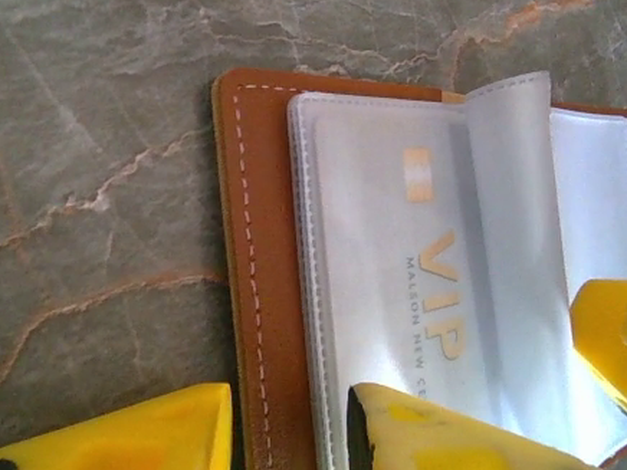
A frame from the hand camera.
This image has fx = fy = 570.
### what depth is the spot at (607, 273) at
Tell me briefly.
From the viewpoint of this photo, the spot at (607, 273) is 17 cm away.

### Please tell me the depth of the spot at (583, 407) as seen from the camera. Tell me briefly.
The estimated depth of the spot at (583, 407) from the camera is 14 cm.

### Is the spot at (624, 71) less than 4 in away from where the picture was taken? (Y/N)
N.

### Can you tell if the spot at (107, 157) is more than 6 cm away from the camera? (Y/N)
Y.

